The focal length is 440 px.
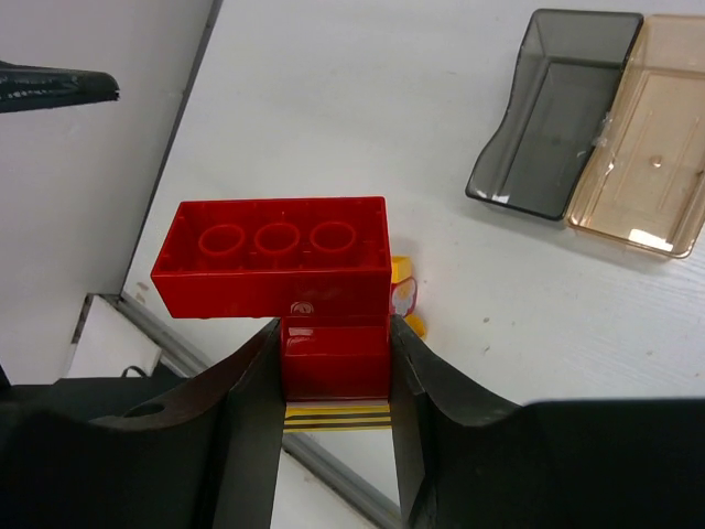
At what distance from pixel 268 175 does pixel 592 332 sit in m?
0.404

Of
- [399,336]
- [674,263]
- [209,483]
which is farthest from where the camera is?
[674,263]

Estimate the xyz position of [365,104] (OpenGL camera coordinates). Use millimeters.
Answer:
(12, 186, -494)

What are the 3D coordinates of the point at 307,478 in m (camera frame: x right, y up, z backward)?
(-0.052, -0.236, -0.485)

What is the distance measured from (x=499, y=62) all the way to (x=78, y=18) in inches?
21.69

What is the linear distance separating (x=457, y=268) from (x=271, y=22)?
42.2 cm

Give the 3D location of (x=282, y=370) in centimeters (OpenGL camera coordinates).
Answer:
(-2.0, -2.9, -12.3)

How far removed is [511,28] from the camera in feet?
1.373

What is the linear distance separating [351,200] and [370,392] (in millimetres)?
58

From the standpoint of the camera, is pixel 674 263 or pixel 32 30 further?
pixel 32 30

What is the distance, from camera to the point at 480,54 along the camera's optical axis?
0.431 m

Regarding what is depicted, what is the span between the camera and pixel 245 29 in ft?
1.984

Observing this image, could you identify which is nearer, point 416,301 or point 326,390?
point 326,390

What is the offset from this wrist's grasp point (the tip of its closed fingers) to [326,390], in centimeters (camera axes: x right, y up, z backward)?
(-0.3, -1.7, 2.0)

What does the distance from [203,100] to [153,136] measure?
0.145m

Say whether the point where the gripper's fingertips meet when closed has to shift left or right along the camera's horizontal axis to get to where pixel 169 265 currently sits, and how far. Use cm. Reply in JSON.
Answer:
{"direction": "left", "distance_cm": 4.6}

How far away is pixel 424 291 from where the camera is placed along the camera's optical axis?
43.8cm

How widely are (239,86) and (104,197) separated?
297 millimetres

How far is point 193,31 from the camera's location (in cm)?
70.9

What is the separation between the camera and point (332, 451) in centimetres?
47.5

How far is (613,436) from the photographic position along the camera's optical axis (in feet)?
0.104

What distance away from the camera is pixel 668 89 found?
1.145 ft

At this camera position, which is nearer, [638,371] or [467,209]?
[638,371]

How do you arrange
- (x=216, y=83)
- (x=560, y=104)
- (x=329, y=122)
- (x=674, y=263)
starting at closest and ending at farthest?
(x=674, y=263)
(x=560, y=104)
(x=329, y=122)
(x=216, y=83)

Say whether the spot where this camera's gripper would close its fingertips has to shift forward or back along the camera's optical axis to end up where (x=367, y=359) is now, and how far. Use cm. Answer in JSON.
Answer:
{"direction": "back", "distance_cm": 2.6}

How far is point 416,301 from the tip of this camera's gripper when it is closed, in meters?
0.300

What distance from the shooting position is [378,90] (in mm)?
487
